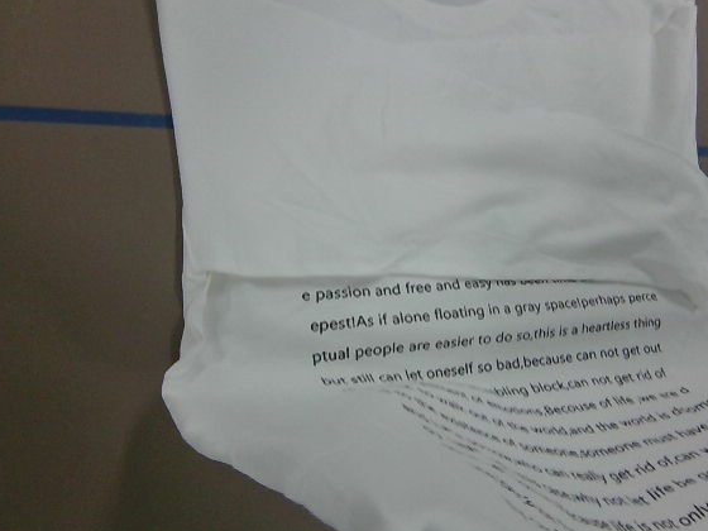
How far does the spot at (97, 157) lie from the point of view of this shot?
40.2 cm
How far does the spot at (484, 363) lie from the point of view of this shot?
46.0 cm
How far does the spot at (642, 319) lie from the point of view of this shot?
51.8 cm
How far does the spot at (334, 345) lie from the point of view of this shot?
43.0 cm
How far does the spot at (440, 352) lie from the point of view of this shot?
45.2 cm
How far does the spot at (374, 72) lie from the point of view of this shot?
47.0 cm
